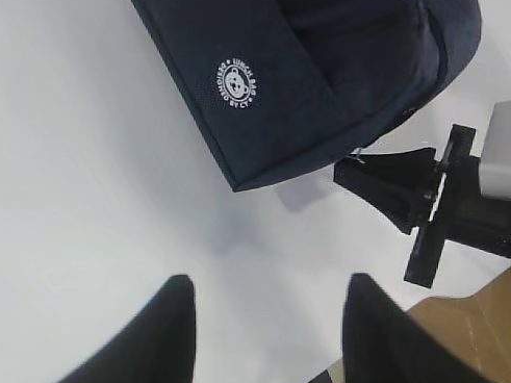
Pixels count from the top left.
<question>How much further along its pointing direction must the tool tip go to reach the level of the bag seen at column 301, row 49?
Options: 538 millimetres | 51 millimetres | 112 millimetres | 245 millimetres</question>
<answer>245 millimetres</answer>
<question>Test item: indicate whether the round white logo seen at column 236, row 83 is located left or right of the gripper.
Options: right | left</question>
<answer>left</answer>
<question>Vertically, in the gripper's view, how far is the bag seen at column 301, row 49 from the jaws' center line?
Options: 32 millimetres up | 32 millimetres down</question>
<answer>32 millimetres up</answer>
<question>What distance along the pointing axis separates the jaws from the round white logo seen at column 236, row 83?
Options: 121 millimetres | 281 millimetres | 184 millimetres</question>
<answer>281 millimetres</answer>
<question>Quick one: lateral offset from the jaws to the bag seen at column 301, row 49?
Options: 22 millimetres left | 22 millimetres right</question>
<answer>22 millimetres right</answer>
